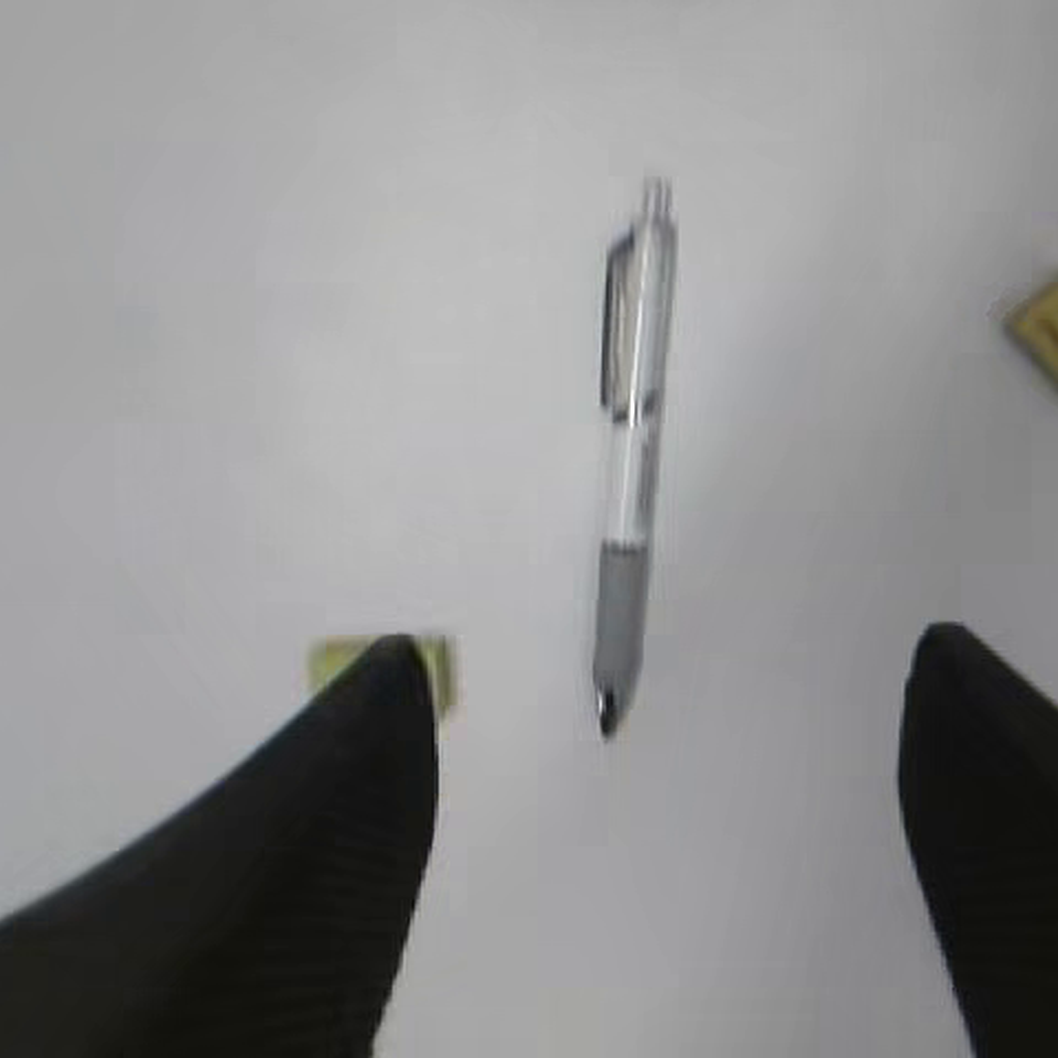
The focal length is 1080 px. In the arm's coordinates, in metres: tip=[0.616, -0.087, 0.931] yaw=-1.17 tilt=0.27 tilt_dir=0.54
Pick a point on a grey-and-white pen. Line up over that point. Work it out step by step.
Grey-and-white pen: pixel (642, 258)
Where the gripper would land: (682, 491)
Gap right in the image ≈ -0.009 m
Gap up in the image ≈ 0.057 m
Image right, in the arm's axes = (cos(yaw), sin(yaw)) = (cos(-1.17), sin(-1.17)) = (0.390, -0.921)
Image up, in the arm's axes = (-sin(yaw), cos(yaw)) = (0.921, 0.390)
Move = gap right × image right + gap up × image up = -0.009 × (0.390, -0.921) + 0.057 × (0.921, 0.390) = (0.049, 0.031) m
Target = tip + move = (0.616, -0.087) + (0.049, 0.031) = (0.665, -0.056) m
Length of the move = √(0.049² + 0.031²) = 0.058 m
Lined up to begin with (within 0.02 m)? 0.058 ≥ 0.02, so no
